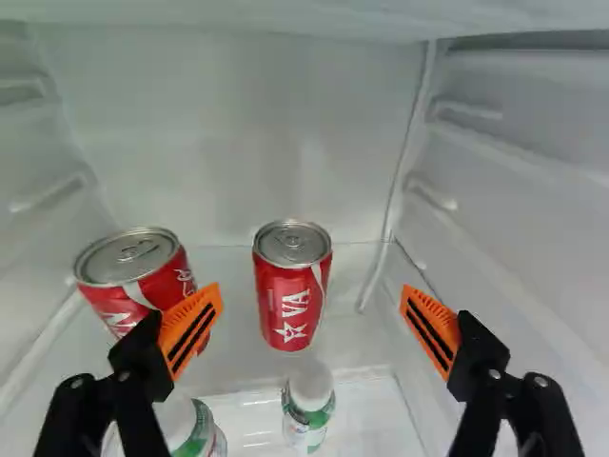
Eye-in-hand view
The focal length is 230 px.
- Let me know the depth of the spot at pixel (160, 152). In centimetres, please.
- Roughly 26.3 centimetres.
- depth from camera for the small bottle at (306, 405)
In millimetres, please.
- Somewhere near 199 millimetres.
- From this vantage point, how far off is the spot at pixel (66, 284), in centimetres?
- It's roughly 21.7 centimetres from the lens.
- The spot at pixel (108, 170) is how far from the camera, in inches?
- It's about 10.4 inches away.
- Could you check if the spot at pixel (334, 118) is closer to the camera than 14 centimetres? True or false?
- false
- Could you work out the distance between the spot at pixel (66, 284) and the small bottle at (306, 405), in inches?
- They're about 10.2 inches apart.
